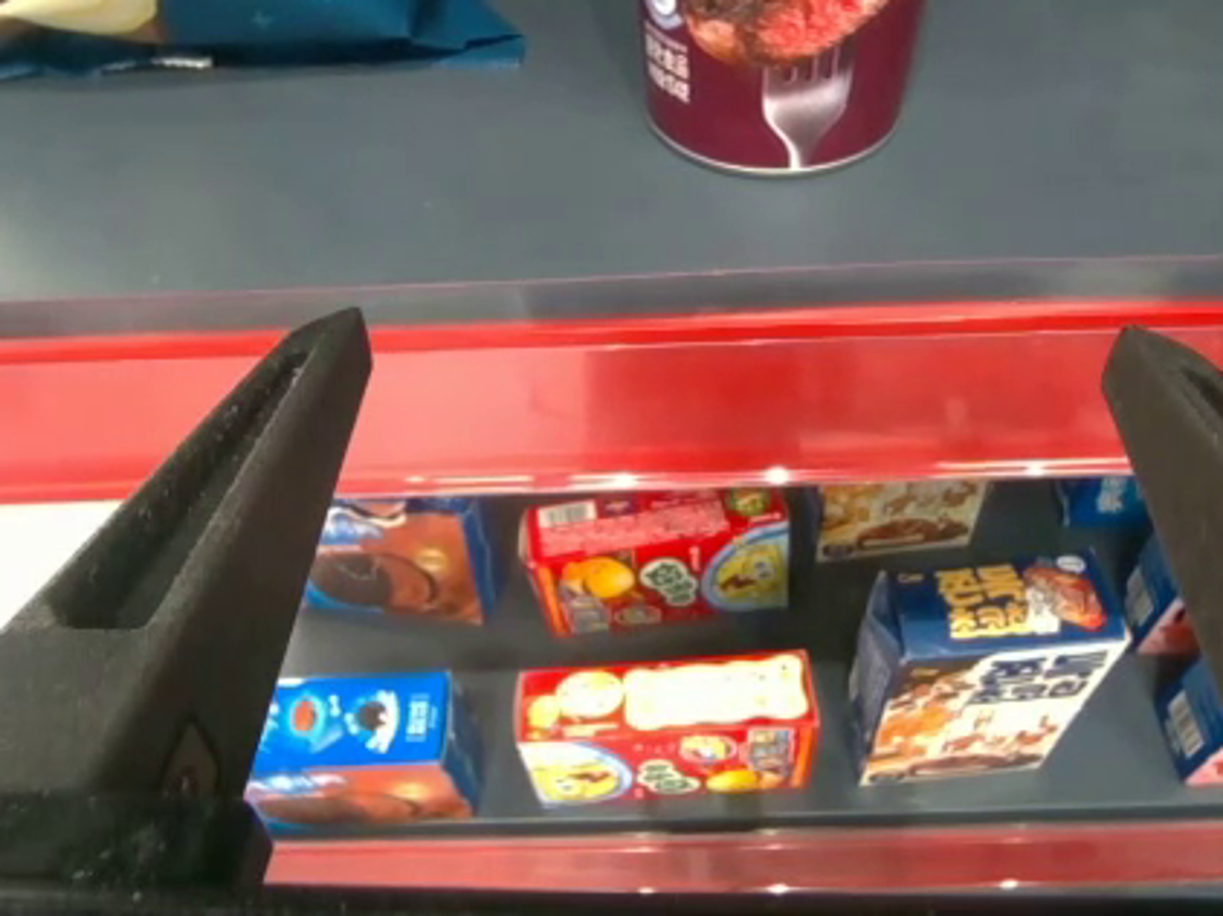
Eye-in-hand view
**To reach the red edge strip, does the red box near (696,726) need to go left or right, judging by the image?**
right

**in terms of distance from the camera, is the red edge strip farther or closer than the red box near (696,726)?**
closer

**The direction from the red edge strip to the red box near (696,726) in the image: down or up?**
down

